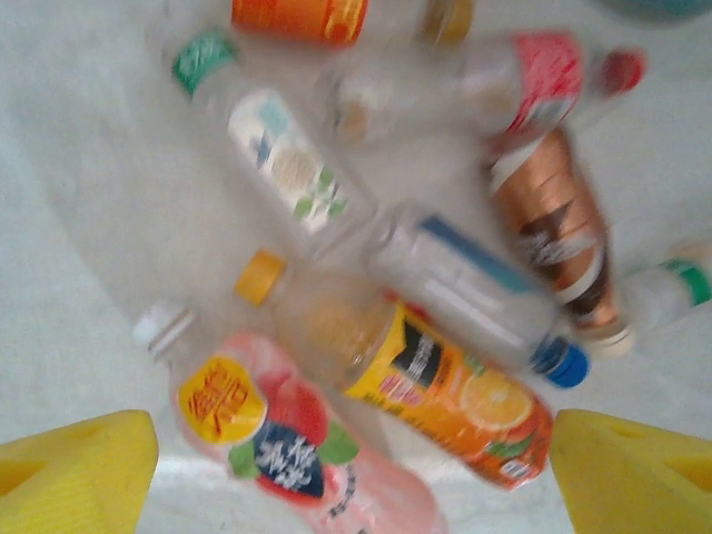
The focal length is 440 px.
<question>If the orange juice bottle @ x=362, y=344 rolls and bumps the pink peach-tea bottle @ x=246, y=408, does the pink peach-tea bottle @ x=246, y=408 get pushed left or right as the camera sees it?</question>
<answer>left</answer>
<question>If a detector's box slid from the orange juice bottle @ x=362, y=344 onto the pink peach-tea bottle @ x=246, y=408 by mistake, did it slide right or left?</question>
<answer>left</answer>
